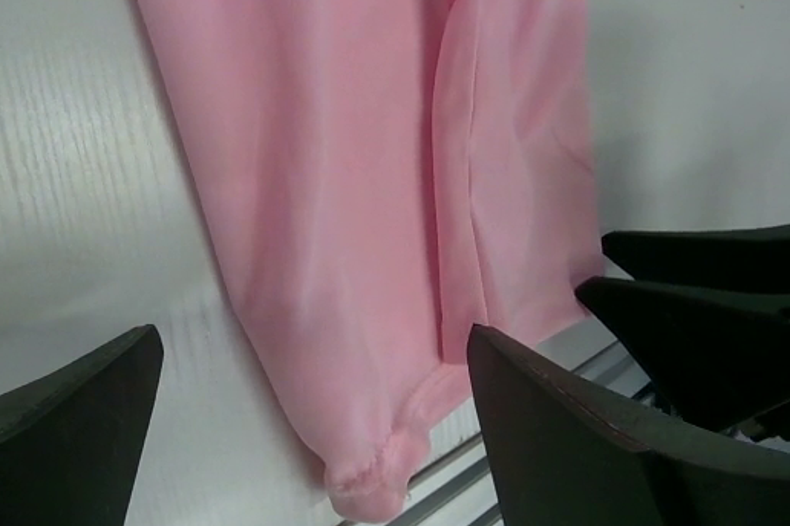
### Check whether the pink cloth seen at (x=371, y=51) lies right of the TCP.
Yes

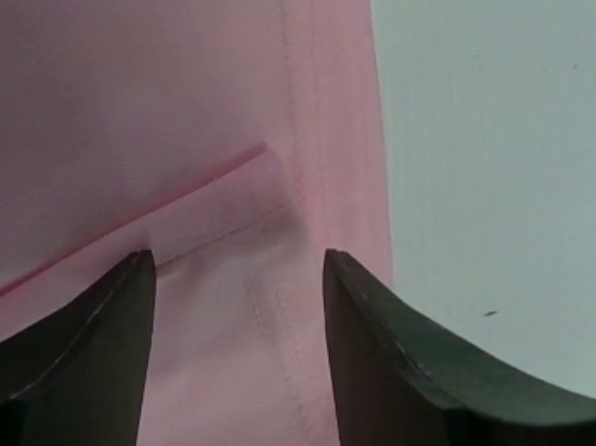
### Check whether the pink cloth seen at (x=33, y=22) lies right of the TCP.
No

